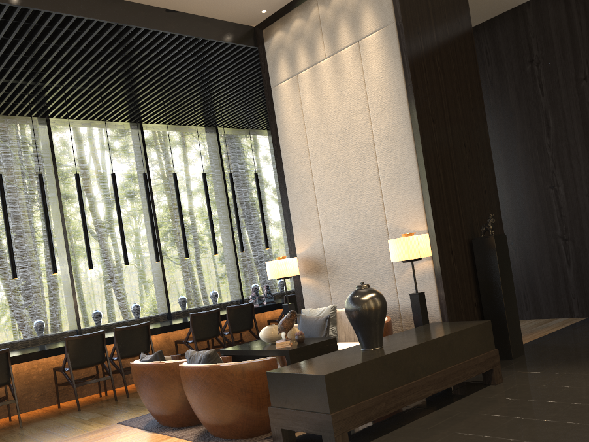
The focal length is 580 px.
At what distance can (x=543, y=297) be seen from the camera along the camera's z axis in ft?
25.6

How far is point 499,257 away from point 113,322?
5864mm

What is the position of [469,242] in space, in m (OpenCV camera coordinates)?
(1.75, 0.22, 5.82)

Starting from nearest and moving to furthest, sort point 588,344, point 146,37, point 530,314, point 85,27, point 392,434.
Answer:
point 392,434, point 588,344, point 85,27, point 146,37, point 530,314

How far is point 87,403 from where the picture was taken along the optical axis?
6.59m

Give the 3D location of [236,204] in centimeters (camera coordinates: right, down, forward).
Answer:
(-92, -26, 915)

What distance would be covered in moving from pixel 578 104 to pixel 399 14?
10.3ft

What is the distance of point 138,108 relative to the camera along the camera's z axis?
8828 millimetres

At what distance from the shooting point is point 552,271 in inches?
304

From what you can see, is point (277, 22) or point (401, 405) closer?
point (401, 405)

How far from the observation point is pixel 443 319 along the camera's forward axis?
5469 millimetres

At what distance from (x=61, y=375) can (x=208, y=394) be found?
3.70 meters

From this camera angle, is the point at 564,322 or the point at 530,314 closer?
the point at 564,322

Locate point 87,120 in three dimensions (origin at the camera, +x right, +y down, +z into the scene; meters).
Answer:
(-3.18, -1.54, 9.03)

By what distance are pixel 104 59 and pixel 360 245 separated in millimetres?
3747

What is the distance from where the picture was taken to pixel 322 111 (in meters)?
6.51

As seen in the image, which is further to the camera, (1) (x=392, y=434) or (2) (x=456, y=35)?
(2) (x=456, y=35)

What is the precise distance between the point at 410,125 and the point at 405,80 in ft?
1.39

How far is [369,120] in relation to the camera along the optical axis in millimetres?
6018

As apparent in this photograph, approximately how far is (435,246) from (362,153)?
1.30 meters

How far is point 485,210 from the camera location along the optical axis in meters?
6.11

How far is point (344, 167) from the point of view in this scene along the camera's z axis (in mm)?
6314

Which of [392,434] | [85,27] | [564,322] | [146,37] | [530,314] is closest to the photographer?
[392,434]
